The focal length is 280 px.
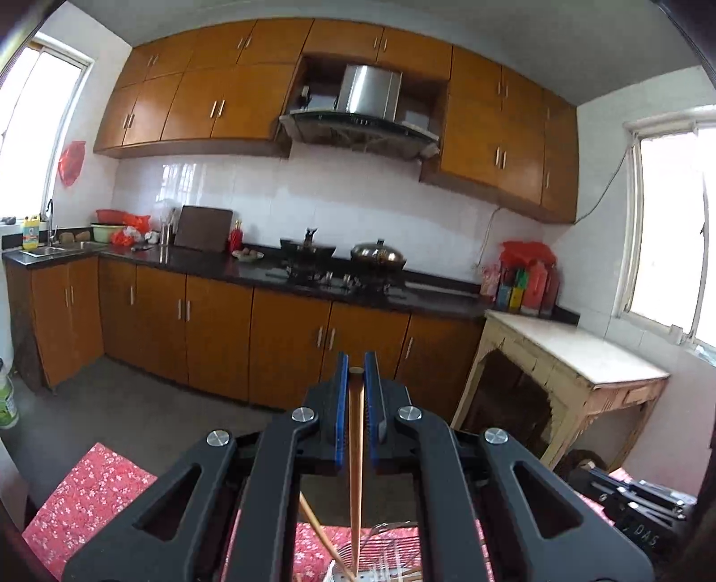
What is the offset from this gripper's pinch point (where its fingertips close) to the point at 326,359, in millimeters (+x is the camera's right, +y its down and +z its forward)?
(-153, 301, 1191)

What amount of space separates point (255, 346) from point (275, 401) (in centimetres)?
33.7

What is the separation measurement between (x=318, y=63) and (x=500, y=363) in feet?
6.746

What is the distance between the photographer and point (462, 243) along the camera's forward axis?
1.815m

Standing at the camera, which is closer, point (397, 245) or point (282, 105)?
point (282, 105)

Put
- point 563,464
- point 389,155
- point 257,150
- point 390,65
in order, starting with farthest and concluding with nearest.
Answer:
1. point 389,155
2. point 257,150
3. point 390,65
4. point 563,464

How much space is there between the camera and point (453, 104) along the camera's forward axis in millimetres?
1270

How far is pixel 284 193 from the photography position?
1685 mm

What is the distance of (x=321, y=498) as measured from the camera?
89.5cm

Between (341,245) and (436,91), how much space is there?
123.8 centimetres

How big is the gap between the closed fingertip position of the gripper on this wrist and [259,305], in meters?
1.204

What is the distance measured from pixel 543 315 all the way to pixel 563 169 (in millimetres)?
1033

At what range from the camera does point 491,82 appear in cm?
123.6

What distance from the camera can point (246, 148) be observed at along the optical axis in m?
1.429

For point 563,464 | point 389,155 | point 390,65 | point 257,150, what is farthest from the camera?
point 389,155

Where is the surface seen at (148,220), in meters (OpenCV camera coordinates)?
(-1.533, -0.522, 1.557)

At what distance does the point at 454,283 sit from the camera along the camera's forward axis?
1.848 meters

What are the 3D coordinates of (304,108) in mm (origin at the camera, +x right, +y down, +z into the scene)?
(-358, -1239, 1553)

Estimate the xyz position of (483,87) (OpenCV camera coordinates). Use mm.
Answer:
(791, -1278, 1245)

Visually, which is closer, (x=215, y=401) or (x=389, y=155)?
(x=215, y=401)

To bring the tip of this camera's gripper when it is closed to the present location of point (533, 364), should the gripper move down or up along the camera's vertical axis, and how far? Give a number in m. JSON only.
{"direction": "down", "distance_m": 0.233}

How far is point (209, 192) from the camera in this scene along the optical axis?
1.647 m

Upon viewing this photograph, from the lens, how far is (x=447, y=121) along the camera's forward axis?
1292 millimetres

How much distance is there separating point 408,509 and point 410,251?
1.504 m

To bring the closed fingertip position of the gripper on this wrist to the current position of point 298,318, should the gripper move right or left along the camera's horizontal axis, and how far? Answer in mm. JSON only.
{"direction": "left", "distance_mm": 273}

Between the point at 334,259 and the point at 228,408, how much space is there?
1.099m
